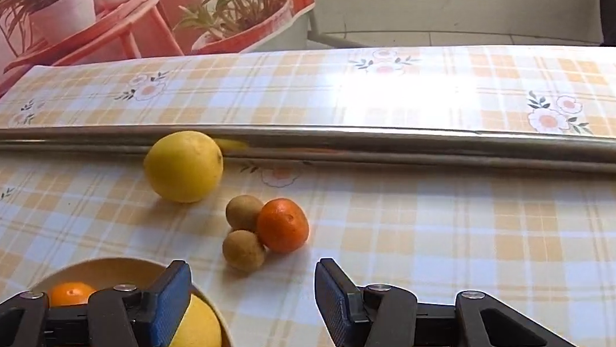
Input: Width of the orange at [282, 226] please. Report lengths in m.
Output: approximately 0.03m
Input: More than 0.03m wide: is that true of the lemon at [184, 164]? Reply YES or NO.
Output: YES
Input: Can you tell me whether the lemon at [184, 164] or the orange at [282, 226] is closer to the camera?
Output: the orange
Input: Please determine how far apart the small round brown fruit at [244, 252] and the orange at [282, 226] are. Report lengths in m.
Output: approximately 0.03m
